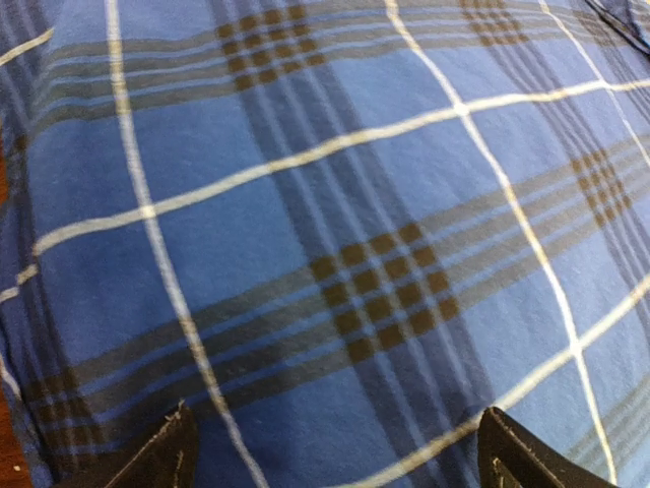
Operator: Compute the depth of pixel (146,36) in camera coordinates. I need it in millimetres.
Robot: 103
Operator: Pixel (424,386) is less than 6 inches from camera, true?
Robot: yes
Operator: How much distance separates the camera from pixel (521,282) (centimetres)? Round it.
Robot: 11
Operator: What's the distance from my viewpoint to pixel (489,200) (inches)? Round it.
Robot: 4
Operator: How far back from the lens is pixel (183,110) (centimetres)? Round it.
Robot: 10
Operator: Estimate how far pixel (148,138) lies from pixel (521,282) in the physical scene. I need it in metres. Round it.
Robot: 0.14
